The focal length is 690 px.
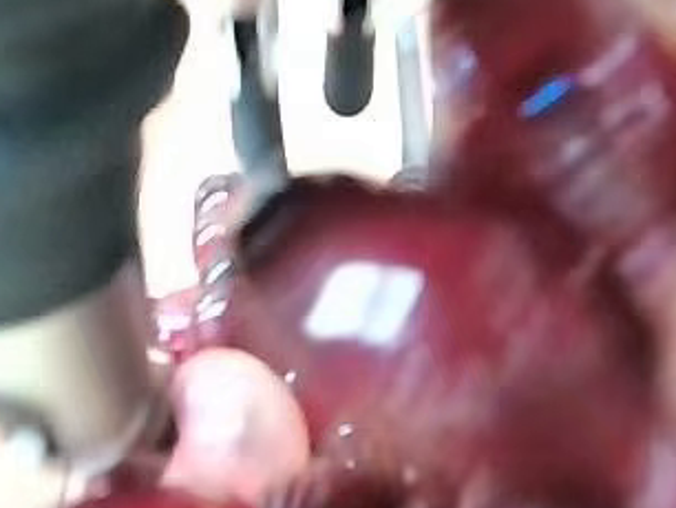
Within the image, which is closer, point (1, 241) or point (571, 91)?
point (1, 241)

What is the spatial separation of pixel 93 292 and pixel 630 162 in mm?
60

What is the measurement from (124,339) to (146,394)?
11 mm

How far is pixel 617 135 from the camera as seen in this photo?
8.2 centimetres

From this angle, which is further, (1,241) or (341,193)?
(341,193)

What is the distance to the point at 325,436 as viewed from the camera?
119 mm

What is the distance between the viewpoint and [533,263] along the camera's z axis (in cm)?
7.8

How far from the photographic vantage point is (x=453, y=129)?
89 mm

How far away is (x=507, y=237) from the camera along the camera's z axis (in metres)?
0.08

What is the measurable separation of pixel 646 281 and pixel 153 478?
0.204 feet

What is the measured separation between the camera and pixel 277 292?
0.09m

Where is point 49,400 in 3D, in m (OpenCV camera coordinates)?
(-0.032, 0.017, 0.076)

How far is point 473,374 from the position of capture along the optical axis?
76 mm

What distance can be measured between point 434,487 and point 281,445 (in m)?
0.04

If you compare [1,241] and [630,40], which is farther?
[630,40]

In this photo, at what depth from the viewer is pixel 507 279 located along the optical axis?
7.7cm

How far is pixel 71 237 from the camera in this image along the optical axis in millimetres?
63

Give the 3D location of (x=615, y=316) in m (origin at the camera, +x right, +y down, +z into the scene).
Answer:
(0.028, 0.006, 0.076)

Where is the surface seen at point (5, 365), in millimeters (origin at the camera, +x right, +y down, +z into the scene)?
(-35, 12, 71)
